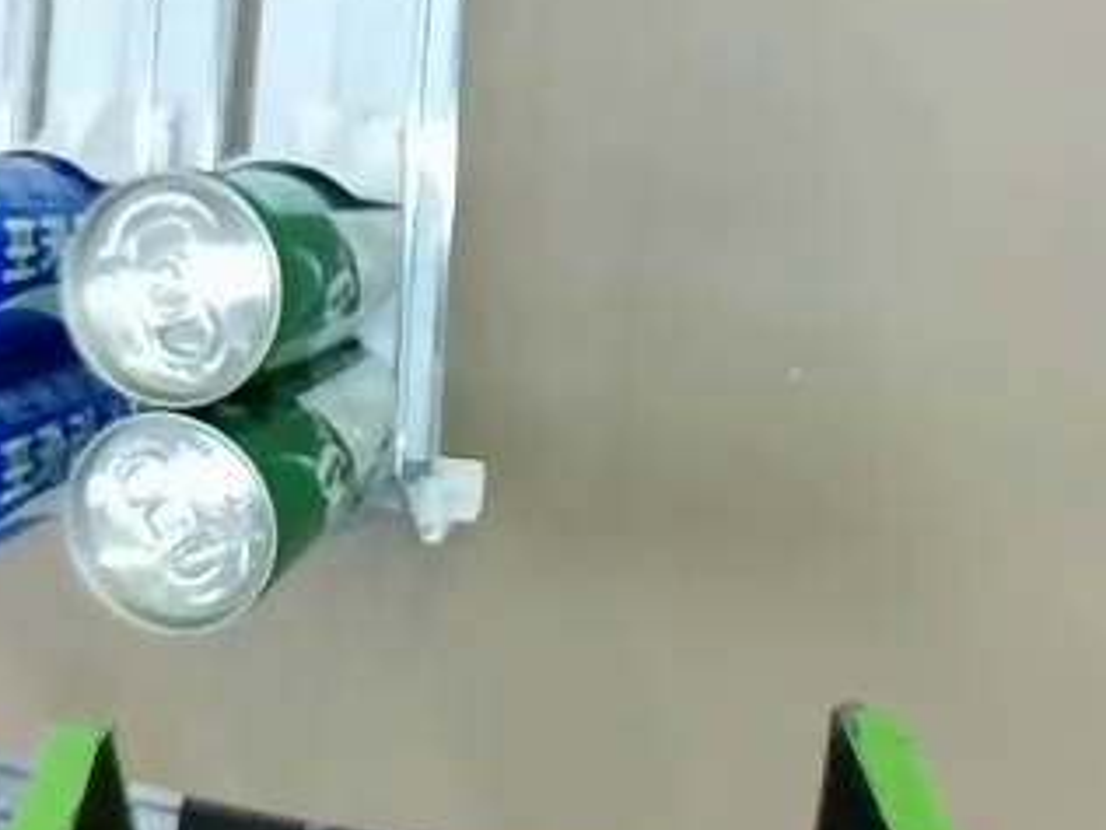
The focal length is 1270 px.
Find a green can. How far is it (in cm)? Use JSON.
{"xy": [190, 506], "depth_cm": 27.2}
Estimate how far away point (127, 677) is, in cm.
44.2
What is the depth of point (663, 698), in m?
0.411
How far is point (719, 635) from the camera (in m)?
0.405
